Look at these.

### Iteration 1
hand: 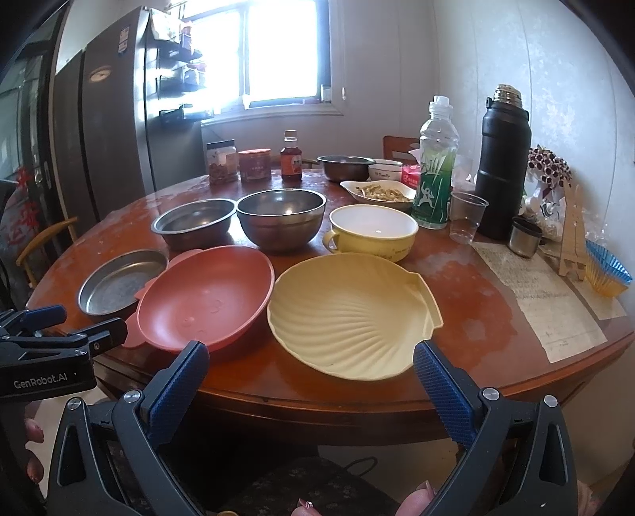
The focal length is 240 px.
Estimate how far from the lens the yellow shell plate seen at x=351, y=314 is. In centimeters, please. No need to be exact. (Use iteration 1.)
21 cm


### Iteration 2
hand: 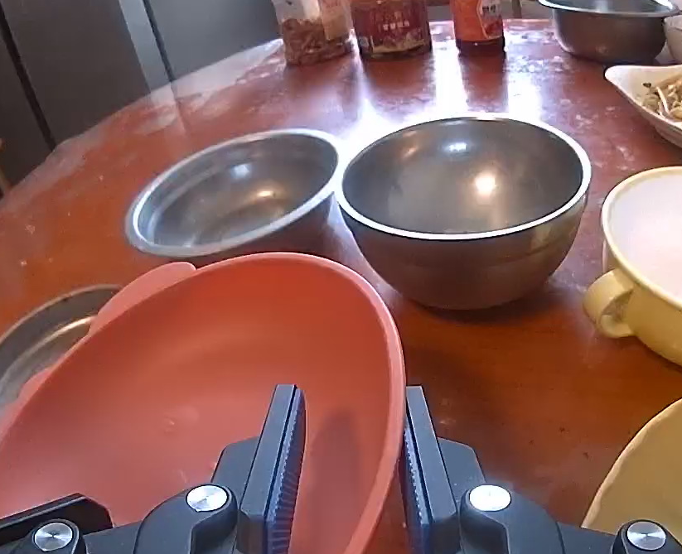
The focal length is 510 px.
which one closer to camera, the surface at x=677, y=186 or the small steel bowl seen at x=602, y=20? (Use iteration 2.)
The surface at x=677, y=186


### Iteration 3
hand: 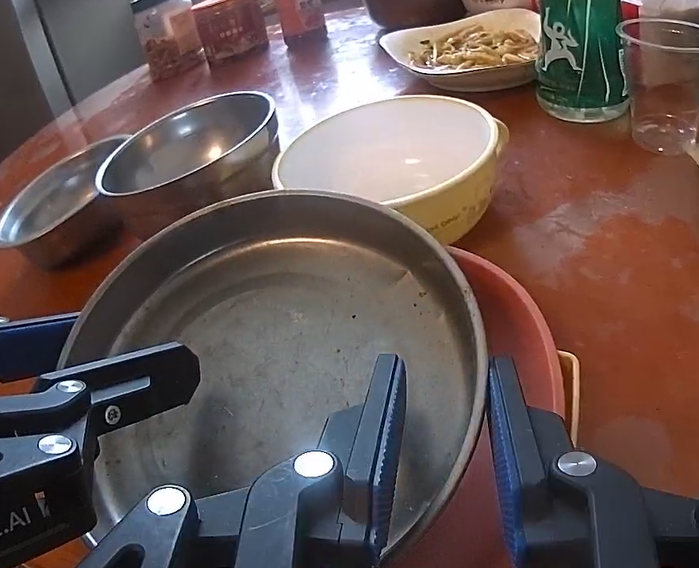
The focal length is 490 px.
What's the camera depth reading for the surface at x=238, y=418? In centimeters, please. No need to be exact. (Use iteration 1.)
16 cm


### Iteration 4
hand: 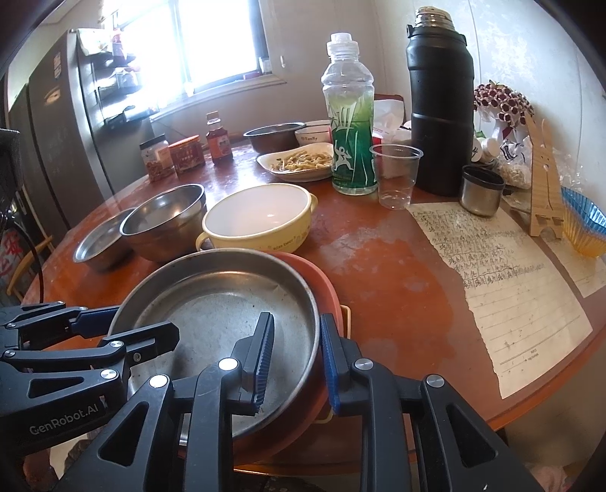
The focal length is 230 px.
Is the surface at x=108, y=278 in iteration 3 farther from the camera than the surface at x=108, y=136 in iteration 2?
No

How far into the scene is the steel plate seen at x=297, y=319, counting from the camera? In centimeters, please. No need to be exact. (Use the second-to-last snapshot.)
16 cm


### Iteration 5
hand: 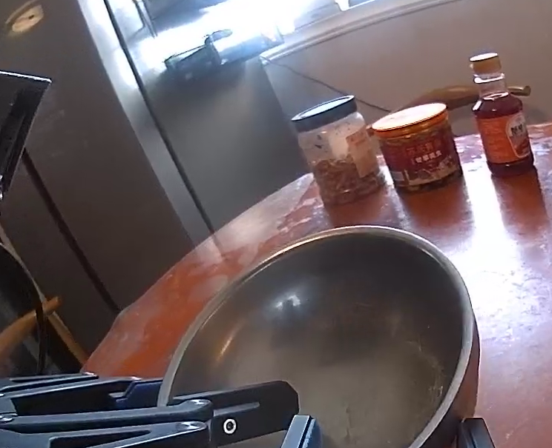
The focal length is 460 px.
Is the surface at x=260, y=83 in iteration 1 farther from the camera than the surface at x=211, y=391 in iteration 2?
Yes

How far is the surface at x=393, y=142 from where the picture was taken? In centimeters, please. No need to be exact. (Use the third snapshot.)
27 cm

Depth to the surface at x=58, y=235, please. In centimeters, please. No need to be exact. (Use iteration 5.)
135 cm

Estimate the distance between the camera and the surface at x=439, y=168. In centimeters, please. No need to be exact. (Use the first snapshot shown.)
33 cm

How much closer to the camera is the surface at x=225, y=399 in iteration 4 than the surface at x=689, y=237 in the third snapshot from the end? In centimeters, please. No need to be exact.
13 cm

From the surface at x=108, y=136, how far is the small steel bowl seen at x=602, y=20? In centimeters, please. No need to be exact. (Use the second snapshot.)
61 cm

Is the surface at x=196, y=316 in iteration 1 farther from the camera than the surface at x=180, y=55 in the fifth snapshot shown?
No

